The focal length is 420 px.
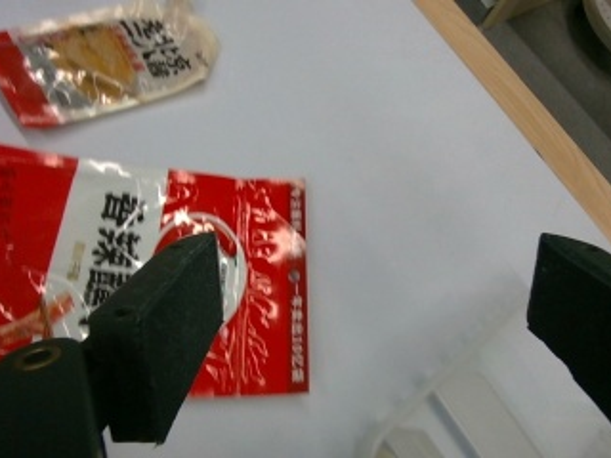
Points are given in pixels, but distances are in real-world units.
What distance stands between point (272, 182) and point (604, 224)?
358 millimetres

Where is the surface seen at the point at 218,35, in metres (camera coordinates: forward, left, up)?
(0.372, 0.076, 0.171)

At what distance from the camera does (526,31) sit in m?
1.480

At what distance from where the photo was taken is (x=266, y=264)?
0.296 metres

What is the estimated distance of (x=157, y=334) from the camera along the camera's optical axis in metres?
0.070

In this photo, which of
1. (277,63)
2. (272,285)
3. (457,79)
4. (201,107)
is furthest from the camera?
(457,79)

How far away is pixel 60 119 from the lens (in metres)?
0.298

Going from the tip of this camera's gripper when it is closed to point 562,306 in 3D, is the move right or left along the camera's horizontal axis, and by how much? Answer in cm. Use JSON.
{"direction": "right", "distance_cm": 3.6}

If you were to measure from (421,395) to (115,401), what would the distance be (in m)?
0.262

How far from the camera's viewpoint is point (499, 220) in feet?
1.192

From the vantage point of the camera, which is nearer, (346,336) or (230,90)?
(346,336)

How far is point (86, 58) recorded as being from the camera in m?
0.311

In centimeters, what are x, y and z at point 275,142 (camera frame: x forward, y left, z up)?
(34.2, 2.4, 7.1)

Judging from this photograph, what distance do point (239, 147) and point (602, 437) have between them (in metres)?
0.366

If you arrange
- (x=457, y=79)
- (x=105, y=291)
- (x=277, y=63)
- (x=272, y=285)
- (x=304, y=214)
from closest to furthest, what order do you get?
(x=105, y=291) < (x=272, y=285) < (x=304, y=214) < (x=277, y=63) < (x=457, y=79)

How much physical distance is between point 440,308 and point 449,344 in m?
0.028

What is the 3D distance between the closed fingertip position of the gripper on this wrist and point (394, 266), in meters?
0.219

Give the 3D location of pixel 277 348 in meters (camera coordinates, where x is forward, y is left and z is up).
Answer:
(0.271, 0.017, -0.077)

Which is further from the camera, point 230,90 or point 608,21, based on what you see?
point 608,21

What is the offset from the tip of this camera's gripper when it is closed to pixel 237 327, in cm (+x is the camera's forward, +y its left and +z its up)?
(16.4, 6.2, -5.8)

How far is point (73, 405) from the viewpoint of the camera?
54 millimetres

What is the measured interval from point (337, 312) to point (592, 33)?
1.911 metres

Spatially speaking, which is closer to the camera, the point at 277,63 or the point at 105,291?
the point at 105,291

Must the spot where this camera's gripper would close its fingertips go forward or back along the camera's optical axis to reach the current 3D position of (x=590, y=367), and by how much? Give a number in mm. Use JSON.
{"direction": "back", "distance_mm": 36}

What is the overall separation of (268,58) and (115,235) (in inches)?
8.04

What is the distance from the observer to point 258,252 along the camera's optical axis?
29.9 centimetres

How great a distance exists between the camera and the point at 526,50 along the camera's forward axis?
1439 mm
